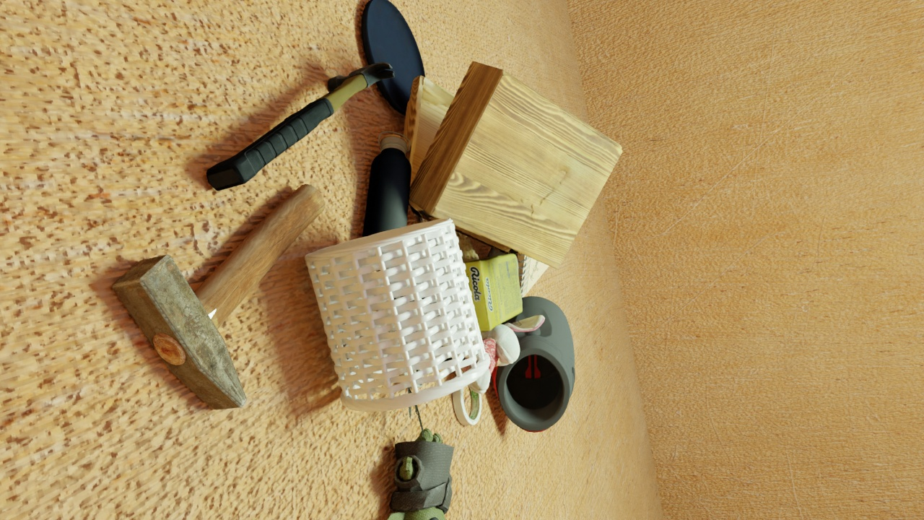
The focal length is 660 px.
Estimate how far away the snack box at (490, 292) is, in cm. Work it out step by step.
Edges: (475, 260), (490, 330)
Physical size across the view ≈ 12.8 cm
Size in pixels = √((490 - 475)² + (330 - 260)²) = 72 px
Distance = focal length × physical size / size in pixels = 660 × 12.8 / 72 = 117.3 cm
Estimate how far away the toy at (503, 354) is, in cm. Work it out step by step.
Edges: (543, 315), (470, 389)
Physical size across the view ≈ 18.6 cm
Size in pixels = √((543 - 470)² + (389 - 315)²) = 104 px
Distance = focal length × physical size / size in pixels = 660 × 18.6 / 104 = 118.0 cm
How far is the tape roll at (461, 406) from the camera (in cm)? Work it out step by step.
Edges: (463, 389), (463, 425)
Physical size across the view ≈ 6.4 cm
Size in pixels = 425 - 389 = 36 px
Distance = focal length × physical size / size in pixels = 660 × 6.4 / 36 = 117.3 cm
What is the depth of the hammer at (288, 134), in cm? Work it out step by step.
Edges: (210, 186), (383, 63)
Physical size across the view ≈ 25.2 cm
Size in pixels = √((383 - 210)² + (186 - 63)²) = 212 px
Distance = focal length × physical size / size in pixels = 660 × 25.2 / 212 = 78.5 cm
